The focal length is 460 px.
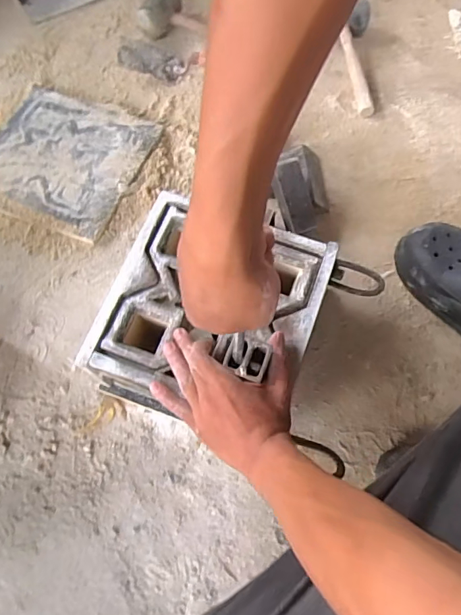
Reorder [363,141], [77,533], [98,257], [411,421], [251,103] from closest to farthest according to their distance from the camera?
[251,103] → [77,533] → [411,421] → [98,257] → [363,141]

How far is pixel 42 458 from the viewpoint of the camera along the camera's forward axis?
23.09 inches

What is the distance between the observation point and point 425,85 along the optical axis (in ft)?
2.837

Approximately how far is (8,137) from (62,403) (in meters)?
0.456

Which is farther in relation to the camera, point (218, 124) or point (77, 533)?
point (77, 533)

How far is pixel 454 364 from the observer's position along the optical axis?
0.649 metres

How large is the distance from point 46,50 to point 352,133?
1.928 feet

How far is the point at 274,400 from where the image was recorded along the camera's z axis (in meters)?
0.444

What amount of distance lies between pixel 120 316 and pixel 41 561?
0.310 metres

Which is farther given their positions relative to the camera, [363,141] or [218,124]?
[363,141]

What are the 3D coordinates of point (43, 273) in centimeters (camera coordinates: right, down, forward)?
(-27.5, -5.0, 67.7)

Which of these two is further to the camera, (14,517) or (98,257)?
(98,257)

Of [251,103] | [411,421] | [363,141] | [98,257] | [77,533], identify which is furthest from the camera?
[363,141]

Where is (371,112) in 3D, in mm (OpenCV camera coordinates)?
(245, -340, 798)

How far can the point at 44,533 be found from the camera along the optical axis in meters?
0.555

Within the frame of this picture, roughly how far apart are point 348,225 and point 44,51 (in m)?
0.654

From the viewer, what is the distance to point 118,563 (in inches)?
21.51

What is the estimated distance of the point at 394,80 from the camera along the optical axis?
87.0cm

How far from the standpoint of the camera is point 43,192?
71.7cm

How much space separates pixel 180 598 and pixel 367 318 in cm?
43.0

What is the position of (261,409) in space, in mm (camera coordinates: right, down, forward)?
(29, 97, 435)

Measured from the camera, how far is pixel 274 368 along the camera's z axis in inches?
18.12

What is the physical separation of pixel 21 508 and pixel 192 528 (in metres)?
0.213
